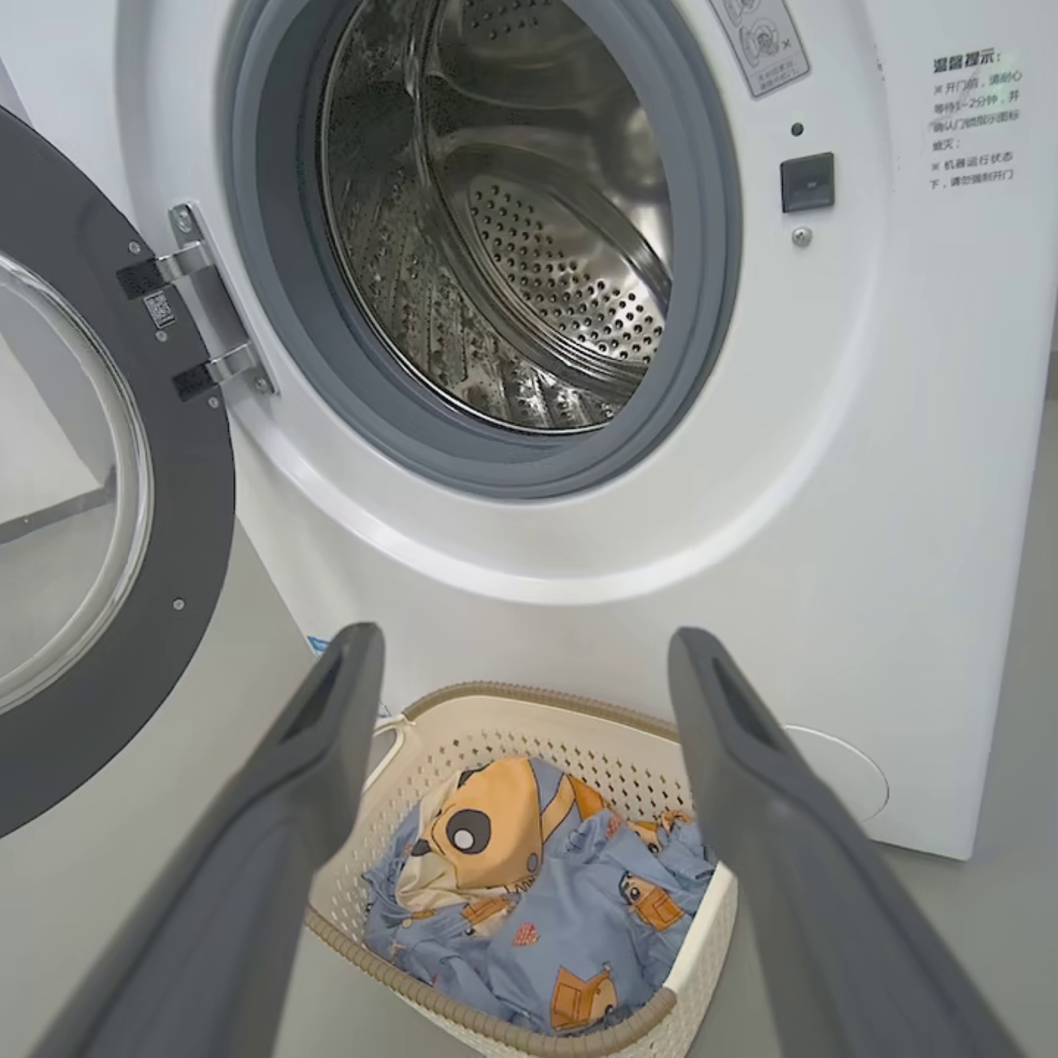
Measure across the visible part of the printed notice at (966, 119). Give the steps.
Actual size ≈ 3.0 cm
Edge pixels: (929, 118), (1018, 121)
Size in the image = √((1018 − 929)² + (121 − 118)²) = 89 px
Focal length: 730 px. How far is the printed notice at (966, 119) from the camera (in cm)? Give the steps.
Depth = focal length × actual size / size in the image = 730 × 3.0 / 89 = 24.6 cm
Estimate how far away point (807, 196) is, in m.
0.311
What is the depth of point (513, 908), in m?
0.504
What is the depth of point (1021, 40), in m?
0.236
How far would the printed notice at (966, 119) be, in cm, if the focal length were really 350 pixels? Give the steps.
Depth = focal length × actual size / size in the image = 350 × 3.0 / 89 = 11.8 cm
